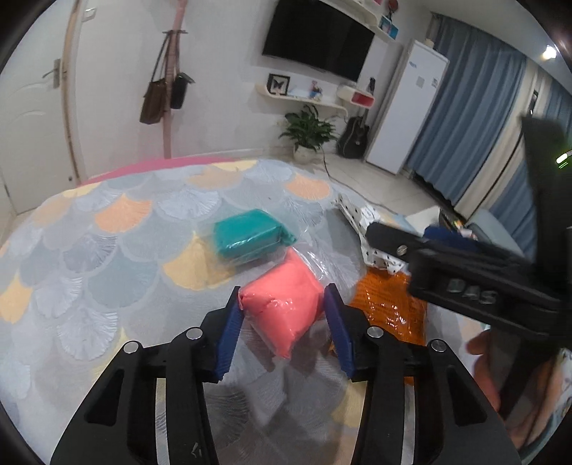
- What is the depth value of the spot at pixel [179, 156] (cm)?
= 145
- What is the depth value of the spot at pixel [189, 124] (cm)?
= 132
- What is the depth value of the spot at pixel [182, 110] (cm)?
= 121
